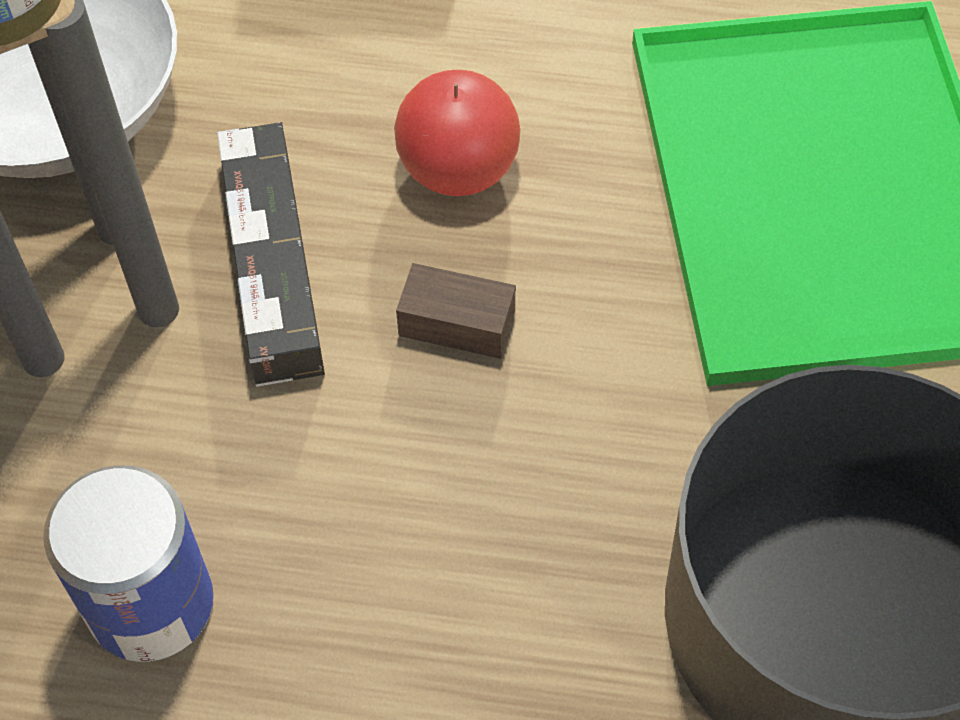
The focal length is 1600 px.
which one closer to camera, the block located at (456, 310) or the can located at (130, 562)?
Looks like the can.

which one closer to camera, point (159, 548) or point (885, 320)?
Looks like point (159, 548).

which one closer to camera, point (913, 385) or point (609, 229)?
Looks like point (913, 385).

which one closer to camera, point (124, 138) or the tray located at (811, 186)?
Looks like point (124, 138).

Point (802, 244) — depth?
Roughly 1057 mm.

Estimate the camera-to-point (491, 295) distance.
Around 1005 mm.

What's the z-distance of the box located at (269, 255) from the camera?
It's about 1017 mm away.

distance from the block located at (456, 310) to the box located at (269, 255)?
Close to 125 mm.

